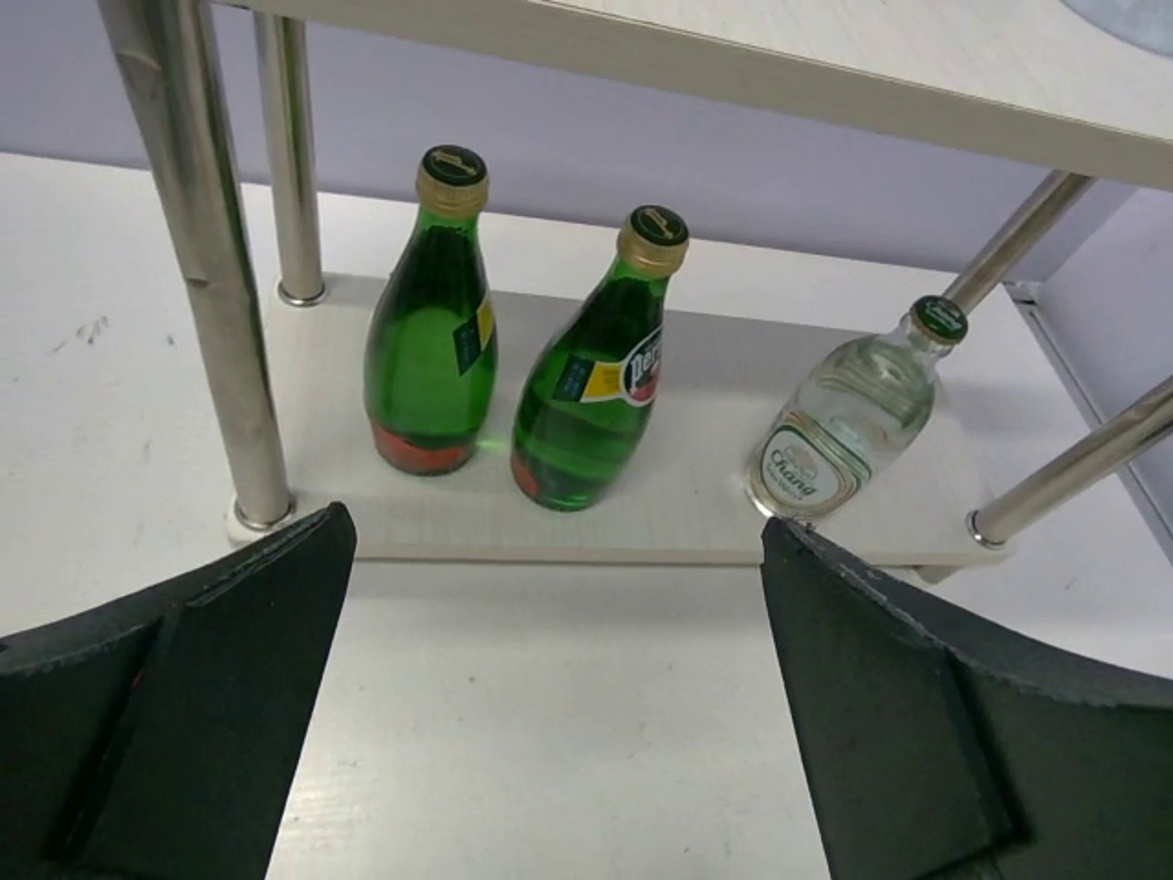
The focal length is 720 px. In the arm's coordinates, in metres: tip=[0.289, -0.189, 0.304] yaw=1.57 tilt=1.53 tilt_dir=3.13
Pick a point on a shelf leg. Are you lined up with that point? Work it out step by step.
Shelf leg: at (160, 37)
Going straight down, the gripper lands at: (420, 800)
Offset right in the picture ≈ -0.108 m
Offset up in the picture ≈ 0.102 m
Picture right, in the arm's axes = (cos(yaw), sin(yaw)) = (cos(1.57), sin(1.57)) = (0.001, 1.000)
Picture up, in the arm's axes = (-sin(yaw), cos(yaw)) = (-1.000, 0.001)
Move = offset right × picture right + offset up × picture up = -0.108 × (0.001, 1.000) + 0.102 × (-1.000, 0.001) = (-0.102, -0.108) m
Target = tip + move = (0.289, -0.189) + (-0.102, -0.108) = (0.187, -0.297) m
Distance to move = √((-0.102)² + (-0.108)²) = 0.149 m
Lined up (within 0.02 m)? 0.149 ≥ 0.02, so no
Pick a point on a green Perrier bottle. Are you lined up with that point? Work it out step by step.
Green Perrier bottle: at (583, 411)
Going straight down, the gripper lands at: (420, 800)
Offset right in the picture ≈ 0.040 m
Offset up in the picture ≈ 0.143 m
Picture right, in the arm's axes = (cos(yaw), sin(yaw)) = (cos(1.57), sin(1.57)) = (0.001, 1.000)
Picture up, in the arm's axes = (-sin(yaw), cos(yaw)) = (-1.000, 0.001)
Move = offset right × picture right + offset up × picture up = 0.040 × (0.001, 1.000) + 0.143 × (-1.000, 0.001) = (-0.143, 0.040) m
Target = tip + move = (0.289, -0.189) + (-0.143, 0.040) = (0.146, -0.149) m
Distance to move = √((-0.143)² + 0.040²) = 0.148 m
Lined up (within 0.02 m)? 0.148 ≥ 0.02, so no
